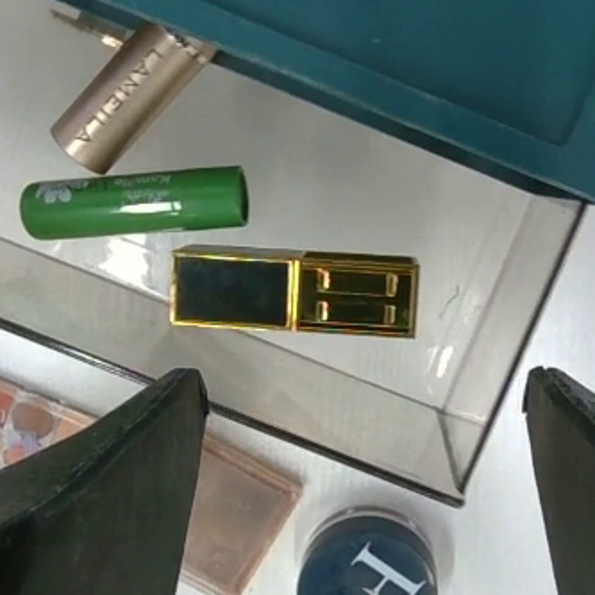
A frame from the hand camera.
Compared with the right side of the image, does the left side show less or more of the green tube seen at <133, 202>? More
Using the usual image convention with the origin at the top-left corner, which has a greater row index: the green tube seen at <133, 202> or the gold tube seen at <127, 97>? The green tube
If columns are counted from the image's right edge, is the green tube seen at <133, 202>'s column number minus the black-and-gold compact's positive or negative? Positive
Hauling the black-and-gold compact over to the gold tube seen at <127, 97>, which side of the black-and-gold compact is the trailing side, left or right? Right
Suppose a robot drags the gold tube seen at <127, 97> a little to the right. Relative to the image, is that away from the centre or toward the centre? Toward the centre
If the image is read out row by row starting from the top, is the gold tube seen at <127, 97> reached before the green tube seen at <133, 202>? Yes
